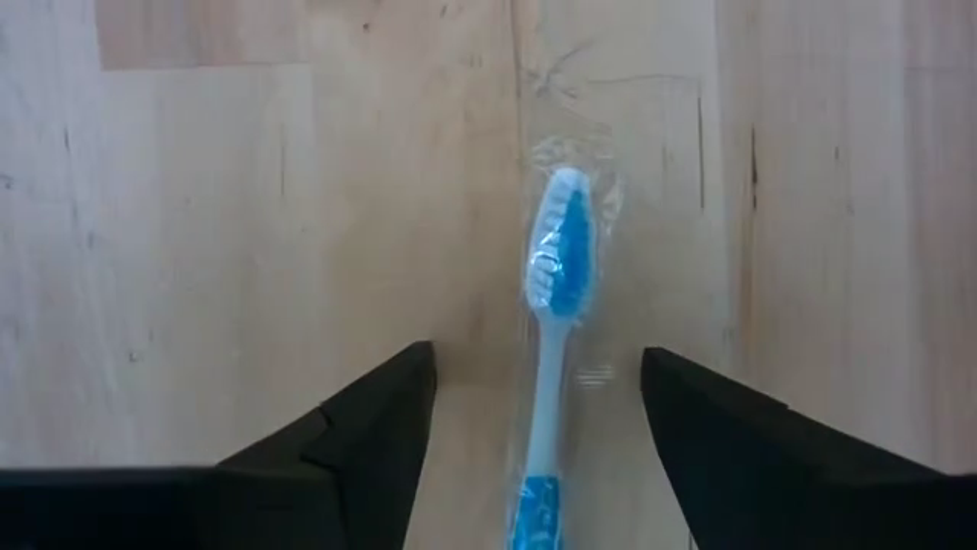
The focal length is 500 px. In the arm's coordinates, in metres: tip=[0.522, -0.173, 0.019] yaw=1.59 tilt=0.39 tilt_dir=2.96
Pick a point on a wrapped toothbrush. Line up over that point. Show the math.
Wrapped toothbrush: at (559, 260)
Spot straight below the gripper: (538, 365)
Offset right in the image: about 0.002 m
Offset up in the image: about 0.023 m
Image right, in the arm's axes = (cos(yaw), sin(yaw)) = (cos(1.59), sin(1.59)) = (-0.019, 1.000)
Image up, in the arm's axes = (-sin(yaw), cos(yaw)) = (-1.000, -0.019)
Move = offset right * image right + offset up * image up = 0.002 * (-0.019, 1.000) + 0.023 * (-1.000, -0.019) = (-0.023, 0.002) m
Target = tip + move = (0.522, -0.173) + (-0.023, 0.002) = (0.499, -0.171) m
Length of the move = sqrt((-0.023)^2 + 0.002^2) = 0.023 m
Lined up already (within 0.02 m)? 0.023 >= 0.02, so no
